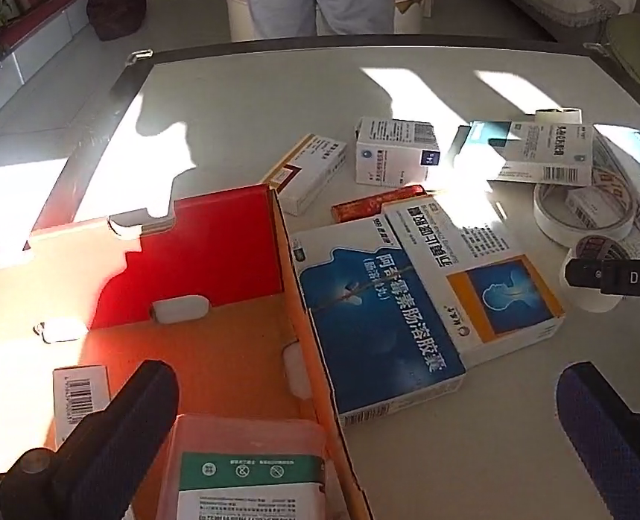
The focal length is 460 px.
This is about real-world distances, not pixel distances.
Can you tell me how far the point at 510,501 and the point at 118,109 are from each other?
1.684 feet

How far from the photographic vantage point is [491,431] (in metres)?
0.224

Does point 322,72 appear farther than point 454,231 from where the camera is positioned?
Yes

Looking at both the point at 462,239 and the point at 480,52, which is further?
the point at 480,52

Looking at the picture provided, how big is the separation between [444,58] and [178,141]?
33.9 centimetres

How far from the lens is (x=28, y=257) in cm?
21.8

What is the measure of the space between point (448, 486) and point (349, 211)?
0.197m

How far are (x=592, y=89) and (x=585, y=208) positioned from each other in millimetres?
286

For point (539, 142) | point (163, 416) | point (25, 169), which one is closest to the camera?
point (163, 416)

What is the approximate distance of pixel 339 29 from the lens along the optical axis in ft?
3.066

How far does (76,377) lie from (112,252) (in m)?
0.086

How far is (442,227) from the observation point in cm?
28.6

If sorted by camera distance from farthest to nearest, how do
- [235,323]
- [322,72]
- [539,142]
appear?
[322,72] > [539,142] > [235,323]

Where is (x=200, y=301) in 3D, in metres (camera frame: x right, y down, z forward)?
(-0.073, 0.026, 0.272)

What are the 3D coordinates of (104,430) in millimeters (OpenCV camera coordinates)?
(-45, 35, 82)

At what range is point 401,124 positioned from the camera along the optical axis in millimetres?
342

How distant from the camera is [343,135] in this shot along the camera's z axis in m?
0.406

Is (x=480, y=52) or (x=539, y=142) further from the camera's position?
(x=480, y=52)

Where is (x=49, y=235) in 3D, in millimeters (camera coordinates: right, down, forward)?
(-146, -11, 214)

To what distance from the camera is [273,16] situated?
3.027 feet

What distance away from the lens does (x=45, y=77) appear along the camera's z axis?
177.0 cm

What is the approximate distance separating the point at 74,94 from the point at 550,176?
1.887 meters

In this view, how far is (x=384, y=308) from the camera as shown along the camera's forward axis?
0.818 ft
